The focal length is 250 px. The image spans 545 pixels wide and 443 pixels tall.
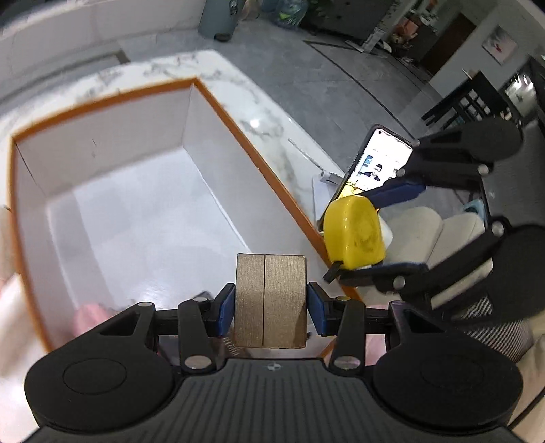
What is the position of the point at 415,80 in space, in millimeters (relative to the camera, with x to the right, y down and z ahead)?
(2198, -2320, 2996)

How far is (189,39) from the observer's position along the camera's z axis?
4.008 ft

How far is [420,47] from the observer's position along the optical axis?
312.1cm

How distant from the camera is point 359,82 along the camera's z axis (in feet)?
5.93

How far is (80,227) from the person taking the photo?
0.723 feet

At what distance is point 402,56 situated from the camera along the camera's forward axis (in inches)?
131.73

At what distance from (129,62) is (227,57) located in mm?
583

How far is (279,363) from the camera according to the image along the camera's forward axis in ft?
0.20

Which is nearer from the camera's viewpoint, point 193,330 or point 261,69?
point 193,330

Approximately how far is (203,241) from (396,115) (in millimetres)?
2100

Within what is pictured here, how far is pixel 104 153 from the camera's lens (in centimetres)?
22.9

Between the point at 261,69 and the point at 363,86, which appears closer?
the point at 261,69

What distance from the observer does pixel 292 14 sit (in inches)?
68.73

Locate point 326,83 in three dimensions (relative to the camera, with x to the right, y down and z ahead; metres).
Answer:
(0.375, -1.016, 1.535)

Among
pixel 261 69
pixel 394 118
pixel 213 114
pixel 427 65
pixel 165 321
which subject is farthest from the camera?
pixel 427 65

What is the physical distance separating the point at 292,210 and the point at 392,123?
1.89m

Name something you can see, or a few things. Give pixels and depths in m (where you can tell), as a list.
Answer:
- tape measure [354,232]
- small gold-brown box [271,300]: 0.127 m
- lit phone [375,160]: 0.245 m

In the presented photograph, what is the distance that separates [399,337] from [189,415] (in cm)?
6.5
